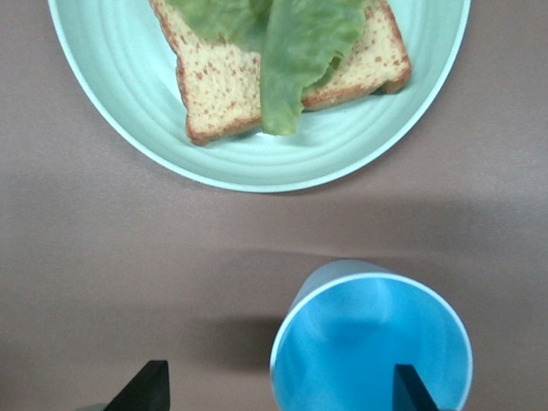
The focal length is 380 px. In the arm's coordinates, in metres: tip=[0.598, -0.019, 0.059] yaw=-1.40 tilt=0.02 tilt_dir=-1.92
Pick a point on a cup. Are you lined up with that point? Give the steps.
Cup: pixel (359, 319)
Spot straight below the gripper: (281, 384)
Error right in the image ≈ 0.043 m
Error up in the image ≈ 0.010 m
Image right, in the arm's axes = (cos(yaw), sin(yaw)) = (cos(-1.40), sin(-1.40)) = (0.170, -0.985)
Image up, in the arm's axes = (-sin(yaw), cos(yaw)) = (0.985, 0.170)
Move = error right * image right + error up * image up = 0.043 * (0.170, -0.985) + 0.010 * (0.985, 0.170) = (0.017, -0.041) m
New position = tip + move = (0.598, -0.019) + (0.017, -0.041) = (0.615, -0.060) m
Length of the move = sqrt(0.017^2 + (-0.041)^2) = 0.044 m
Lined up (within 0.02 m)? 0.044 >= 0.02, so no
